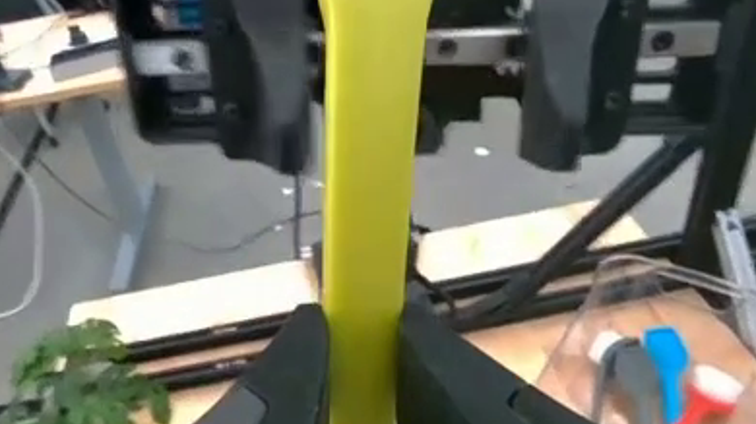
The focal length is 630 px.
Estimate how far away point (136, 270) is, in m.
2.35
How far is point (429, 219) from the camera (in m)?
2.33
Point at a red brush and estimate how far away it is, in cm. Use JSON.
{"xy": [714, 390], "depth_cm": 57.4}
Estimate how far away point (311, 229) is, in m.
2.41
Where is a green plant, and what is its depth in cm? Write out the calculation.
Position in the image: (80, 392)
Opposite edges: (14, 389), (163, 389)
Size in pixels = 163 - 14 = 149 px
Actual size ≈ 14.4 cm
Depth = focal length · actual size / size in pixels = 630 · 14.4 / 149 = 60.9 cm
